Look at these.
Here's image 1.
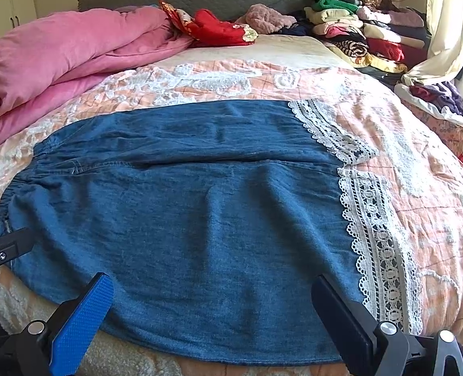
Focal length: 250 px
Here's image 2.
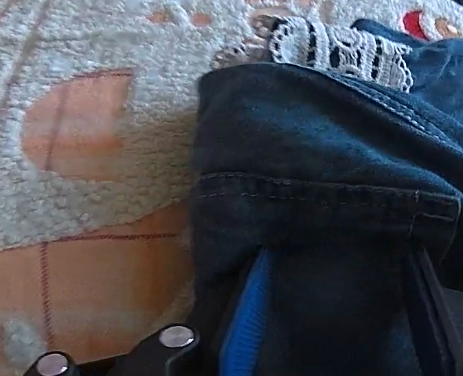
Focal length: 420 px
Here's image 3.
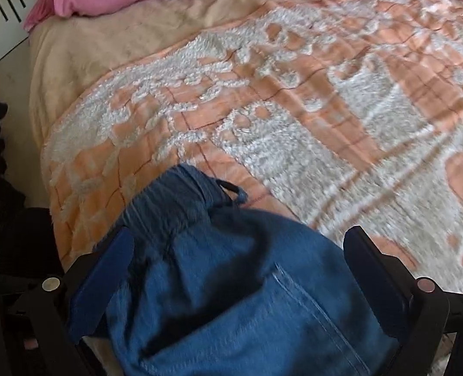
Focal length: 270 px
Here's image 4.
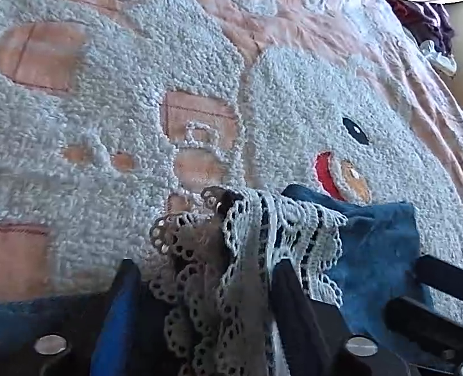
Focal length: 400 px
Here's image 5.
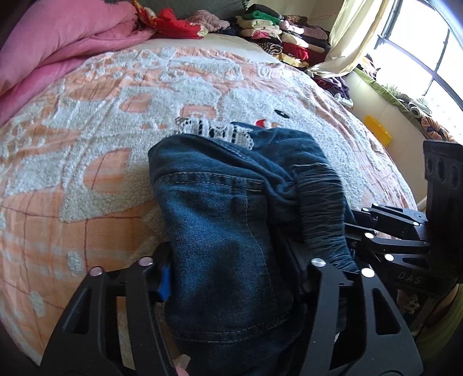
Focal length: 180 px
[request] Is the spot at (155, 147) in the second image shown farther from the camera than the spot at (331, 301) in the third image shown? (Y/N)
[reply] Y.
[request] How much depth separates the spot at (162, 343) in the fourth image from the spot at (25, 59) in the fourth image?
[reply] Roughly 5.0 cm.
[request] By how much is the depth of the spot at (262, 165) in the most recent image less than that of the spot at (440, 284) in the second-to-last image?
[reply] 8.6 cm.
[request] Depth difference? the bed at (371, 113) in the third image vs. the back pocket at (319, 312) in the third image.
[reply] Roughly 7.6 cm.
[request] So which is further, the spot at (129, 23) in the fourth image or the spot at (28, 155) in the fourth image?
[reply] The spot at (129, 23) in the fourth image.
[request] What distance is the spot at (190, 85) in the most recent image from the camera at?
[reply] Roughly 26.6 cm.
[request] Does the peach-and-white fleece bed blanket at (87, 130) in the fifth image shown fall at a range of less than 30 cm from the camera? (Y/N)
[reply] Y.
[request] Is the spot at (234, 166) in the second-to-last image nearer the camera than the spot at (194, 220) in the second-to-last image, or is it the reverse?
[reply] The spot at (194, 220) in the second-to-last image.
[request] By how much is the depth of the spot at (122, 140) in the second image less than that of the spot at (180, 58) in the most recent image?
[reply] 22.3 cm.
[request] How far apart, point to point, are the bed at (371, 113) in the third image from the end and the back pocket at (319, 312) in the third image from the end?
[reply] Roughly 16.9 cm.
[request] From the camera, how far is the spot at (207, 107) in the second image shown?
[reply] Roughly 13.8 cm.
